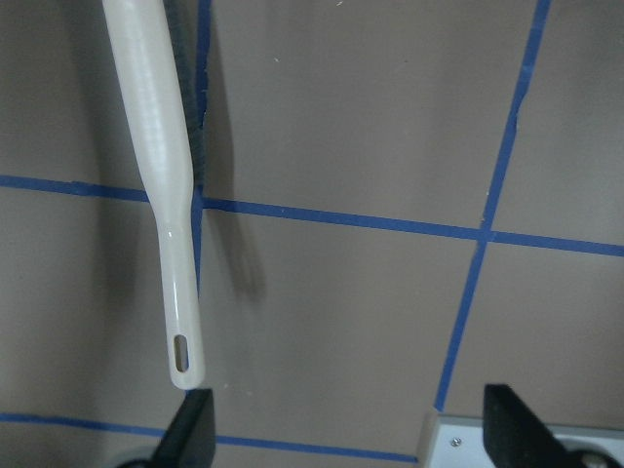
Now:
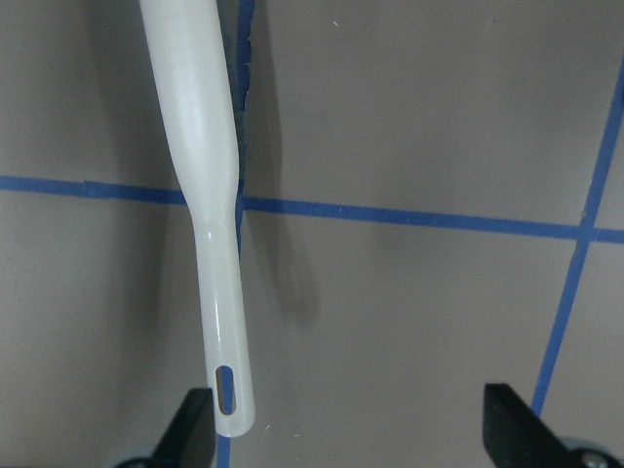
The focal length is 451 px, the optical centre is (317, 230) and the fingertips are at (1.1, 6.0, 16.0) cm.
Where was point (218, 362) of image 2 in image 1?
[176, 332]
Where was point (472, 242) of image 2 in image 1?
[390, 239]
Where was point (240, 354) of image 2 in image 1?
[193, 326]
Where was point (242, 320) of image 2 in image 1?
[195, 300]
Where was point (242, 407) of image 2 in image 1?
[193, 366]
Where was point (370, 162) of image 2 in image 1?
[306, 172]
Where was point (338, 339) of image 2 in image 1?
[283, 315]
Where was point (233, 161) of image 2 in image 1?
[189, 175]
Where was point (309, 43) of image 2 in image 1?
[255, 74]
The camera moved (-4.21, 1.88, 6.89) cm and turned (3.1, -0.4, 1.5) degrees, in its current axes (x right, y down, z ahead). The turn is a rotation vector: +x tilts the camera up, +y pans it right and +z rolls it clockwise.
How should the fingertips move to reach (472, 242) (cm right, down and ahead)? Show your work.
Same point in image 1: (390, 239)
Lens distortion: small
With the camera's turn undone = (390, 239) rotated by (-3.1, 0.4, -1.5) degrees = (394, 262)
Parallax in x = 394 - 472 = -78 px
Pixels from centre = 394 - 317 = 77 px
Depth = (focal length × move right - pixels from centre × move ahead) / parallax = (451 × (-4.21) - 77 × 6.89) / (-78) = (-1898.71 - 530.53) / (-78) = -2429.24 / (-78) = 31.1 cm
Right of the camera = (x - centre x) × depth / focal length = (472 - 317) × 31.1 / 451 = 10.7 cm
Down from the camera = (y - centre y) × depth / focal length = (242 - 230) × 31.1 / 451 = 0.8 cm
From the fingertips = (right, down, depth) - fingertips = (10.7, 0.8, 31.1) - (1.1, 6.0, 16.0) = (9.6, -5.2, 15.1) cm
Would the fingertips close on that exact spot? no
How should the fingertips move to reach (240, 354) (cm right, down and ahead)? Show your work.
Same point in image 1: (193, 326)
Lens distortion: small
With the camera's turn undone = (193, 326) rotated by (-3.1, 0.4, -1.5) degrees = (198, 355)
Parallax in x = 198 - 240 = -42 px
Pixels from centre = 198 - 317 = -119 px
Depth = (focal length × move right - pixels from centre × move ahead) / parallax = (451 × (-4.21) - (-119) × 6.89) / (-42) = (-1898.71 - (-819.91)) / (-42) = -1078.8 / (-42) = 25.7 cm
Right of the camera = (x - centre x) × depth / focal length = (240 - 317) × 25.7 / 451 = -4.4 cm
Down from the camera = (y - centre y) × depth / focal length = (354 - 230) × 25.7 / 451 = 7.1 cm
From the fingertips = (right, down, depth) - fingertips = (-4.4, 7.1, 25.7) - (1.1, 6.0, 16.0) = (-5.5, 1.1, 9.7) cm
Would the fingertips close on that exact spot? no
